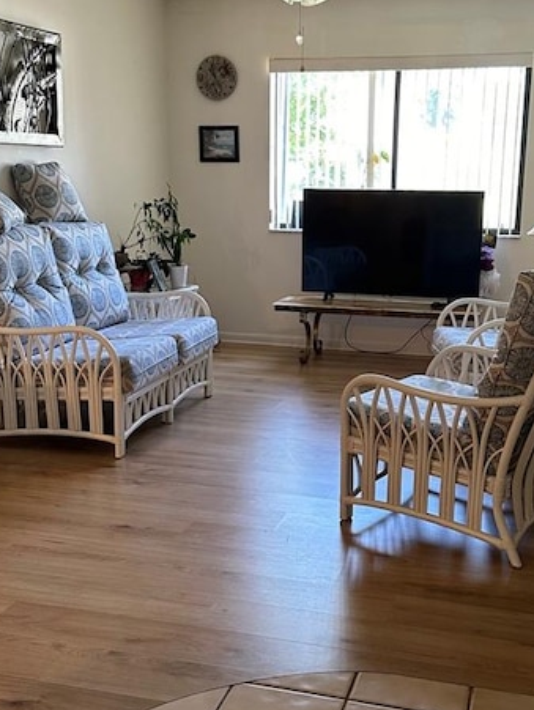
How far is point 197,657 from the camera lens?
2.48m

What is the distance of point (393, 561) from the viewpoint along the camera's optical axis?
121 inches

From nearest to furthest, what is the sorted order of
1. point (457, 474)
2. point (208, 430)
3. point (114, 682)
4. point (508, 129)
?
point (114, 682)
point (457, 474)
point (208, 430)
point (508, 129)

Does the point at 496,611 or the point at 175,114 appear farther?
the point at 175,114

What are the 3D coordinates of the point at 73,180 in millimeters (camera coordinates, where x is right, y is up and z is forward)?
(-1180, 1067, 5560)

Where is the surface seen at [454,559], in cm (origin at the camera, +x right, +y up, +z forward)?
(65, -71, 308)

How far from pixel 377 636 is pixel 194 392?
281 centimetres

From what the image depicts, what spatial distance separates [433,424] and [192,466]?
1335 mm

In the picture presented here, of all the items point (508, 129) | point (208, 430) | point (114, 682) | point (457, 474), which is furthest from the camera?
point (508, 129)

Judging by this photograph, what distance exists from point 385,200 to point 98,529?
3.41 m

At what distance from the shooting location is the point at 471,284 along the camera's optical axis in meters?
5.87

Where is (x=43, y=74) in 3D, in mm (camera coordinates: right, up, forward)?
(-1242, 1561, 5084)

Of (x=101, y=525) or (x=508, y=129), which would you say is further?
(x=508, y=129)

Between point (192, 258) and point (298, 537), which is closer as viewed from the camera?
point (298, 537)

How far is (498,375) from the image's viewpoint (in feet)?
9.65

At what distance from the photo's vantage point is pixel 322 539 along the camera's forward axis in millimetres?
3254

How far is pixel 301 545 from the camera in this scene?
320 cm

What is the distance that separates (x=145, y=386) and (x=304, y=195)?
232 centimetres

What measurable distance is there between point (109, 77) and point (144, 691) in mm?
4505

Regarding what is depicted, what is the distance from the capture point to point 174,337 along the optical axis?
465 cm

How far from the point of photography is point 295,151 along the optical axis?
652 cm

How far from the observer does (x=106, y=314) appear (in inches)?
194

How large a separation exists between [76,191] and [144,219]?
43.8 inches
